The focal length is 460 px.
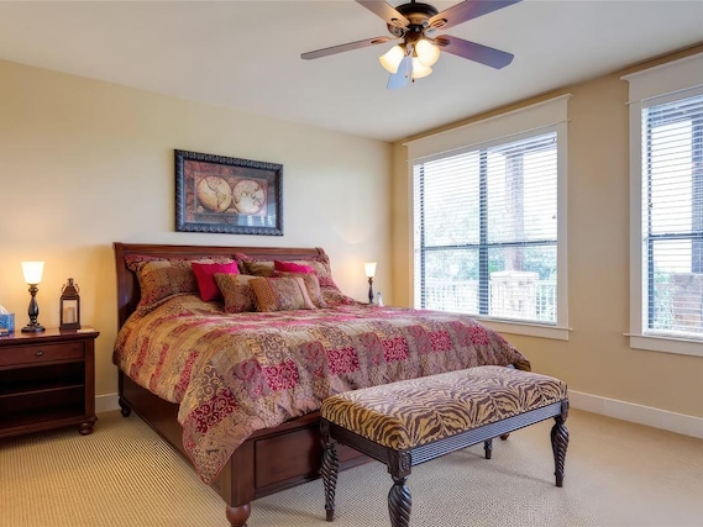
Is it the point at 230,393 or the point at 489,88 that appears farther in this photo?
the point at 489,88

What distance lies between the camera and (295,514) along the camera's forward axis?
85.1 inches

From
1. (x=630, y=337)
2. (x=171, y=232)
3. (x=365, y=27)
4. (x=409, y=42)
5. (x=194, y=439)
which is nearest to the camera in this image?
(x=194, y=439)

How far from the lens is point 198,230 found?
13.7 feet

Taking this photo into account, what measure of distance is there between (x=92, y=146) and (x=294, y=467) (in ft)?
10.0

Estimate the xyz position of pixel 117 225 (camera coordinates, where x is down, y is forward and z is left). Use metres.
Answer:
(-0.32, 3.82, 1.93)

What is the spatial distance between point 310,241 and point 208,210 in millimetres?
1148

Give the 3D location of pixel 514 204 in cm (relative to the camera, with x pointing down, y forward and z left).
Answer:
(-56, 431, -153)

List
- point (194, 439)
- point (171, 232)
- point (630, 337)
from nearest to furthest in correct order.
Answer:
point (194, 439) → point (630, 337) → point (171, 232)

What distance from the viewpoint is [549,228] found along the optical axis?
13.2 ft

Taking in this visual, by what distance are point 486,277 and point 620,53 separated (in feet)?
7.16

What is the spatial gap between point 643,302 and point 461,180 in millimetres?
2106

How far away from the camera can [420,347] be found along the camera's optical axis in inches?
106

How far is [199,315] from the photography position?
3.13 meters

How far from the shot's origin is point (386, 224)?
5594mm

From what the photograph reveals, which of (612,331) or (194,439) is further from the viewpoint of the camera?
(612,331)

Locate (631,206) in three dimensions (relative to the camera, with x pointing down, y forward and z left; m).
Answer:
(-0.43, 3.44, -2.11)

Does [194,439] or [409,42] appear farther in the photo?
[409,42]

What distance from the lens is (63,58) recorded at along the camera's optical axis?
3.33 metres

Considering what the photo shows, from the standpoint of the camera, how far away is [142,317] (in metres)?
3.41

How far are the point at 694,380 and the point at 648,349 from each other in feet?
1.10

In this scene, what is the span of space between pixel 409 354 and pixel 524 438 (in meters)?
1.15

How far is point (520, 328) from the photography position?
421 centimetres
